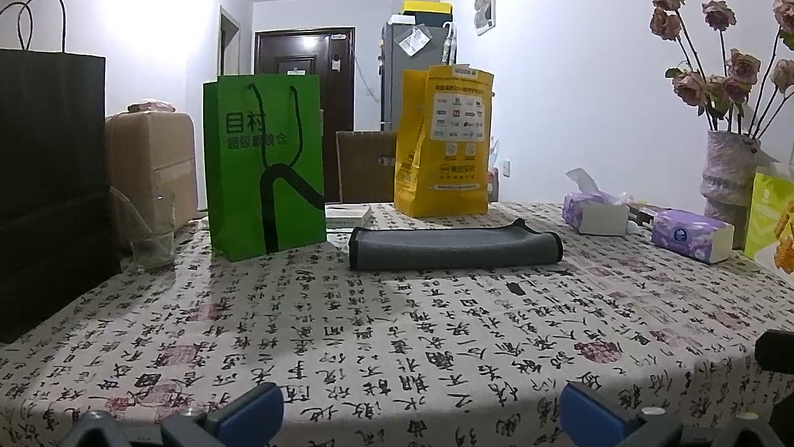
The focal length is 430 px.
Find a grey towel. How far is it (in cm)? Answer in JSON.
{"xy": [454, 250], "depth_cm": 57.6}
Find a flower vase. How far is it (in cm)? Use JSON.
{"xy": [727, 183], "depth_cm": 71.2}
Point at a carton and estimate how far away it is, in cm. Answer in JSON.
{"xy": [788, 226], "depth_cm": 54.6}
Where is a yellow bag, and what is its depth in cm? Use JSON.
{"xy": [446, 142], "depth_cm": 82.8}
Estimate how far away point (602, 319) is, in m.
0.434
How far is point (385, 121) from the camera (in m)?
3.450
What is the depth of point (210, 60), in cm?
300.1
